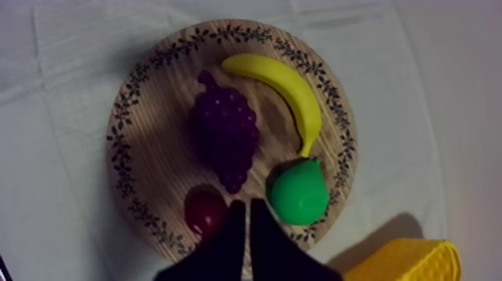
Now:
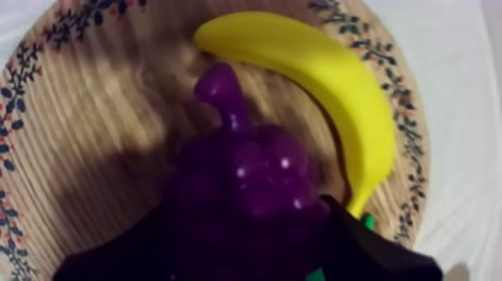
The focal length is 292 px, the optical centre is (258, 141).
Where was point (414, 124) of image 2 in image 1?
[340, 106]
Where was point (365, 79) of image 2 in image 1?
[299, 80]
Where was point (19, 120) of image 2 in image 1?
[136, 100]
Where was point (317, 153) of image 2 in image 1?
[283, 120]
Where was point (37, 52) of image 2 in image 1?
[146, 69]
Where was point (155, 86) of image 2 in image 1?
[204, 87]
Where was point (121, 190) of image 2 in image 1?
[187, 134]
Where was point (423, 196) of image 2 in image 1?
[353, 150]
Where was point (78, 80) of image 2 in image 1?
[168, 83]
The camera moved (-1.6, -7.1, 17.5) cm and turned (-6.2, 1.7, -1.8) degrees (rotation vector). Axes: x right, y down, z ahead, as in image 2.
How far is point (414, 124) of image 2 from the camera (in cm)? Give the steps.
Match in image 1: (340, 106)
Lens distortion: too large to triangulate
Depth ≈ 19.4 cm
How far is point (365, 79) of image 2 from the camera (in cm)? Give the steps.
Match in image 1: (299, 80)
Lens distortion: too large to triangulate
Depth ≈ 14.3 cm
